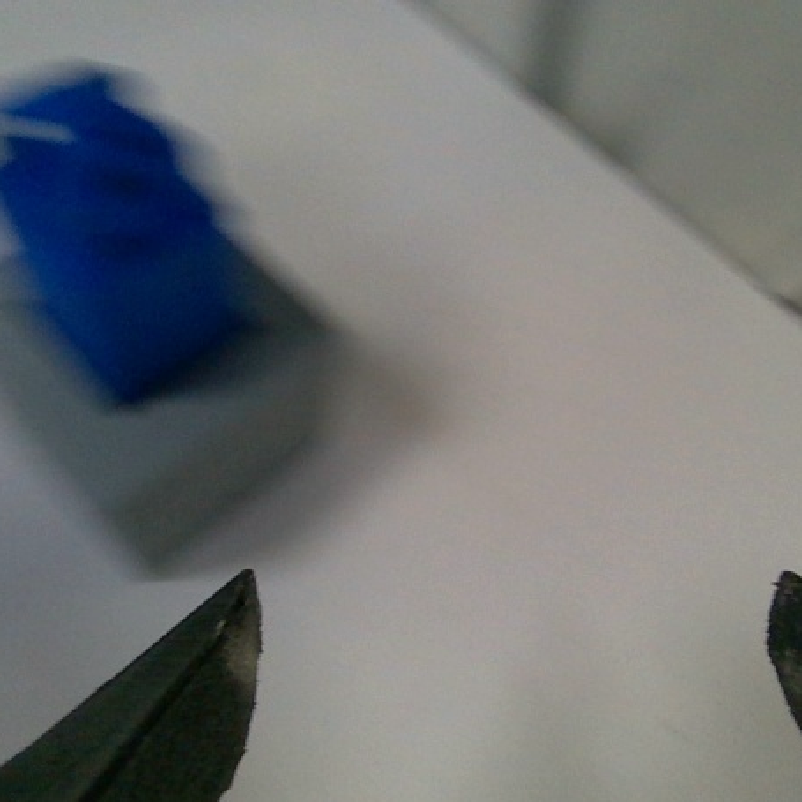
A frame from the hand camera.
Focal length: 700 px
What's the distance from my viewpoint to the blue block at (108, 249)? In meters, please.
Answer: 0.163
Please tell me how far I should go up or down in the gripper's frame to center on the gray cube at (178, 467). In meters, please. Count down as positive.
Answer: 0.042
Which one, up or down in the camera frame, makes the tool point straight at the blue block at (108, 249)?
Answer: up
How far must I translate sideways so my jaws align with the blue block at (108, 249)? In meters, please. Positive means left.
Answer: 0.086
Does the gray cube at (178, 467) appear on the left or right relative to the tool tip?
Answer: left
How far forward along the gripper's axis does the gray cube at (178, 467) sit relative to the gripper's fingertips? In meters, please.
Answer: 0.096
